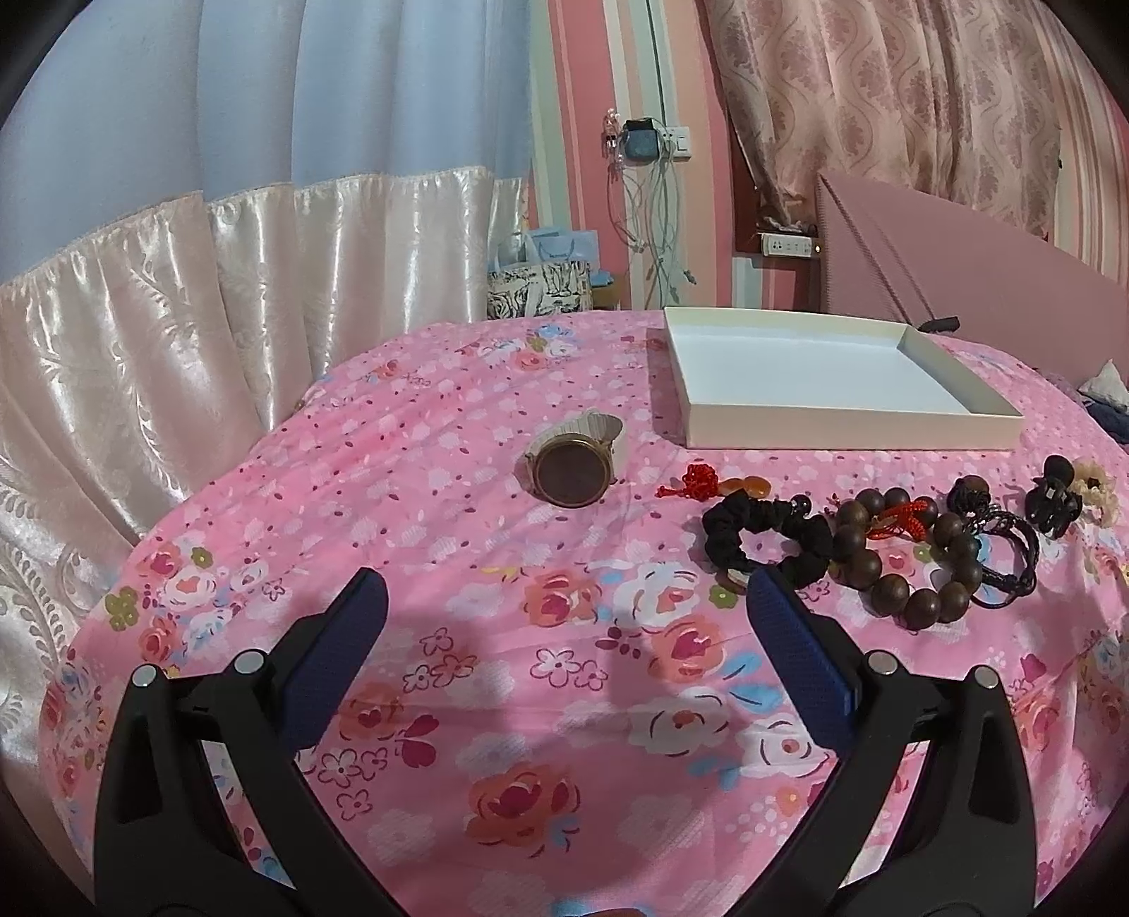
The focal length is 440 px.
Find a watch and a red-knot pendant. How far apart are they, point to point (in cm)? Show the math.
Watch: at (574, 471), depth ~ 24.3 cm
Red-knot pendant: at (696, 484), depth ~ 23.9 cm
Difference across the image ~ 7.0 cm
Depth difference = 24.3 - 23.9 = 0.4 cm
Total distance = sqrt(difference across the image**2 + depth difference**2) = sqrt(7.0**2 + 0.4**2) = 7.0 cm
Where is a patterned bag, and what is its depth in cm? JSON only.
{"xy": [540, 290], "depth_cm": 79.0}
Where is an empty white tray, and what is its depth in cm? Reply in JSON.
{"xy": [847, 431], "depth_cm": 25.6}
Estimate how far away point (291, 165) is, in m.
0.353
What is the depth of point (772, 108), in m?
0.791
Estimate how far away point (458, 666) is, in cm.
16.1
